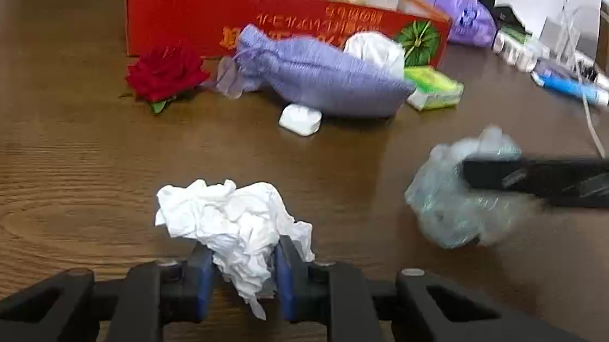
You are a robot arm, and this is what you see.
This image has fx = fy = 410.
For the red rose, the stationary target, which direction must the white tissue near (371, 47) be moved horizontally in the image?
Left
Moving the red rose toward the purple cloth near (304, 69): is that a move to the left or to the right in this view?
Right
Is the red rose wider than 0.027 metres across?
Yes
